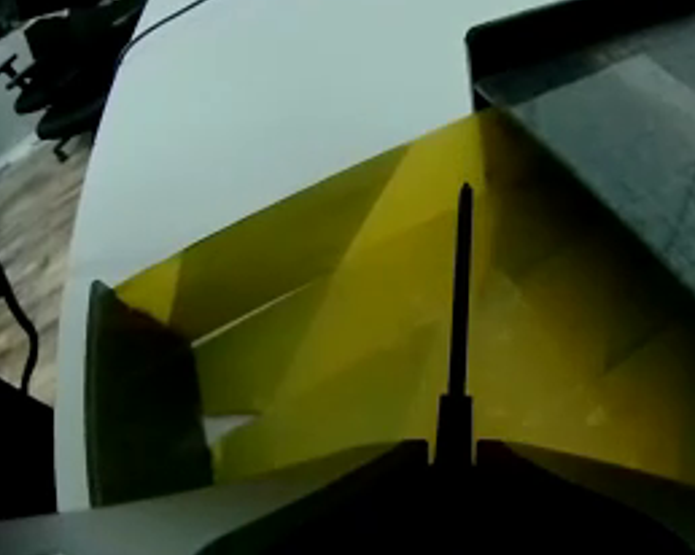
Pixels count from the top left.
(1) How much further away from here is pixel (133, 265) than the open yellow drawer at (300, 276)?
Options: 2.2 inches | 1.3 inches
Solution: 2.2 inches
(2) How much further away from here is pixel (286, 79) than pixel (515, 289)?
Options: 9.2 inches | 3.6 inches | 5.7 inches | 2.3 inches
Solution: 5.7 inches
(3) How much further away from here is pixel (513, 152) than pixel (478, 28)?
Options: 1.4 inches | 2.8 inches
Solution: 1.4 inches
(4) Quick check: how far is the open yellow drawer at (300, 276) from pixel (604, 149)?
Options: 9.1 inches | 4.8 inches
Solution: 4.8 inches
